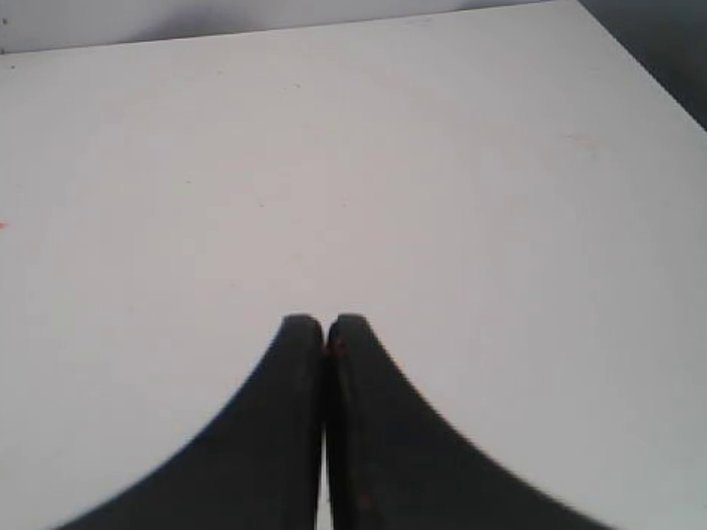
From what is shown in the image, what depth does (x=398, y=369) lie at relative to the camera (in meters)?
0.099

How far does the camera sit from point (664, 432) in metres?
0.321

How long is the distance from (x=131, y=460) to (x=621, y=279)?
0.257 metres

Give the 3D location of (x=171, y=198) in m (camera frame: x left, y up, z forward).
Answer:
(0.119, 0.043, 0.475)

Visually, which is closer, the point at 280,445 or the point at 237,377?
the point at 280,445

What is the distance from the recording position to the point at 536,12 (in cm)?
68.8

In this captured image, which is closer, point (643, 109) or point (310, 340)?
point (310, 340)

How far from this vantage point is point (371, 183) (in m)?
0.477

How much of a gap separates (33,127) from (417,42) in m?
0.336

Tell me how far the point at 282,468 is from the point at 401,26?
0.663 meters

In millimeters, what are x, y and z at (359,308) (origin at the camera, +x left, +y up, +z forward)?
(-3, -23, 386)

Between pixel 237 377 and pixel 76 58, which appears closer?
pixel 237 377

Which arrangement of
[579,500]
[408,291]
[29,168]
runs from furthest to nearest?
[29,168]
[408,291]
[579,500]

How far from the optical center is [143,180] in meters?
0.493

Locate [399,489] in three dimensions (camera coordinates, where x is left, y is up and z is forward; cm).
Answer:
(-0.4, -2.0, 7.0)

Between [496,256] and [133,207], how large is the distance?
0.231 meters

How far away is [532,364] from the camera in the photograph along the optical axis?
0.352m

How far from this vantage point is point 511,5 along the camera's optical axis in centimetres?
71.0

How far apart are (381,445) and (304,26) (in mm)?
679

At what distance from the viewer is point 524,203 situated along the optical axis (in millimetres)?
451

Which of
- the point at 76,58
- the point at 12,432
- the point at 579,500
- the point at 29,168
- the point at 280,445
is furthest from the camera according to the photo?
the point at 76,58

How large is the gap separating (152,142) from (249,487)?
1.637ft

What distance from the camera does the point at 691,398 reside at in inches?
13.16
